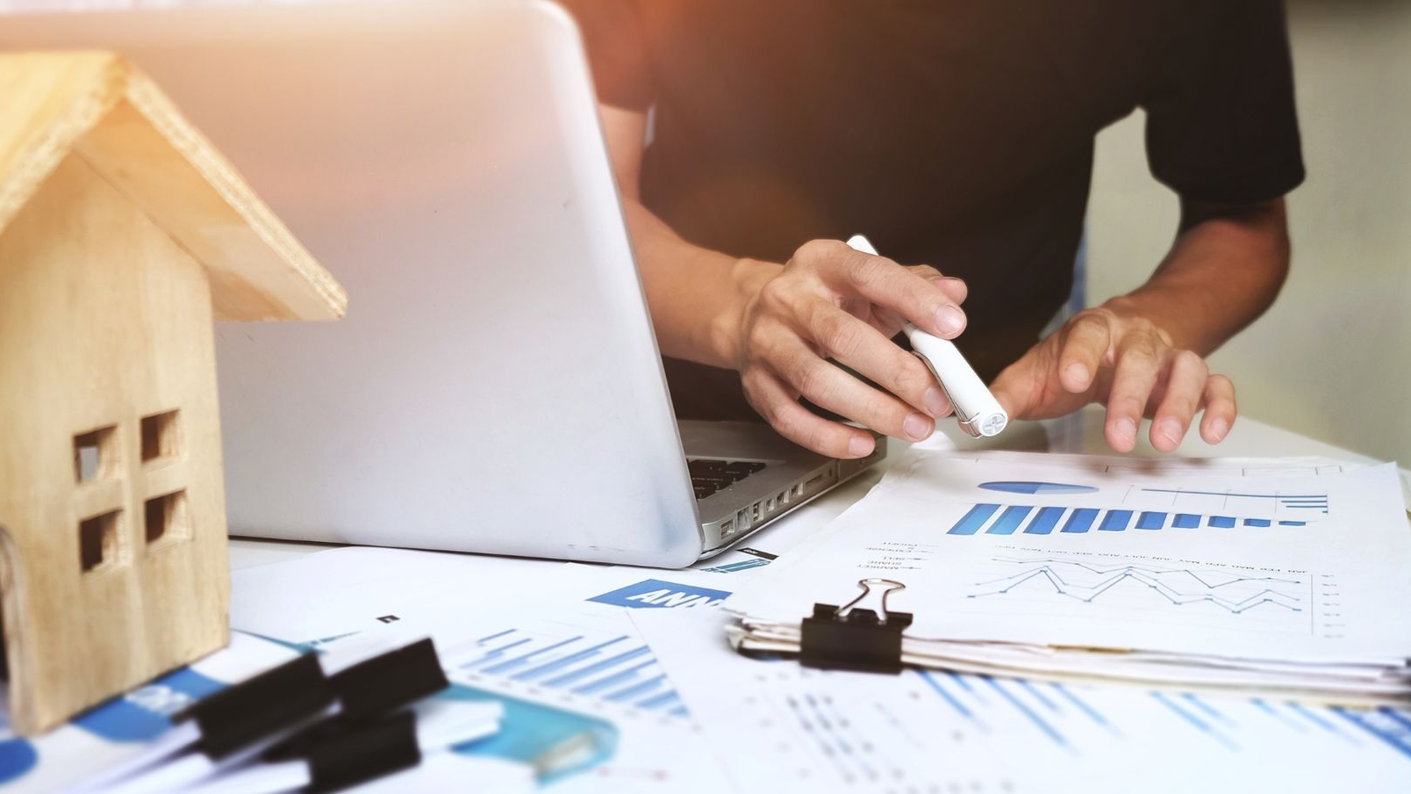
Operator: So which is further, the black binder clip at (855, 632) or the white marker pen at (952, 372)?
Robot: the white marker pen
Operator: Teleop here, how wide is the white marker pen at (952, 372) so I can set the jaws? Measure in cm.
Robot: 1.7 centimetres
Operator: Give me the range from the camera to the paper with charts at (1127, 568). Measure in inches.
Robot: 21.4 inches
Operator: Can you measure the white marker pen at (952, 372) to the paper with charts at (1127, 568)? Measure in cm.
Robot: 13.6 centimetres
